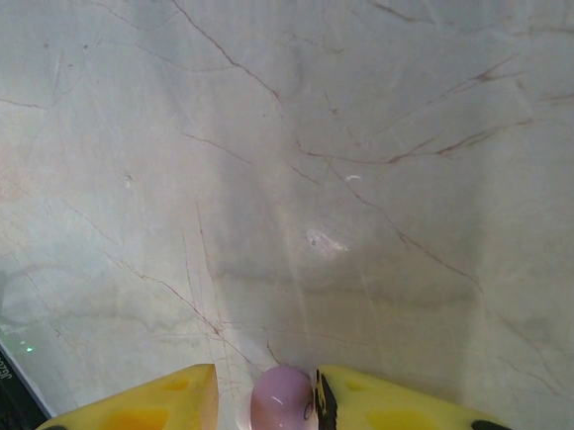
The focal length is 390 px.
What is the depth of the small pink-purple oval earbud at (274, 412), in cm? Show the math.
True span ≈ 1.6 cm
Edges: (251, 414), (313, 410)
Apparent span = √((313 - 251)² + (414 - 410)²) = 62 px
Depth = focal length · true span / apparent span = 390 · 1.6 / 62 = 10.1 cm
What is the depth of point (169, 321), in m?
0.13
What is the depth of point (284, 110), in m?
0.08
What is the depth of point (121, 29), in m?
0.11
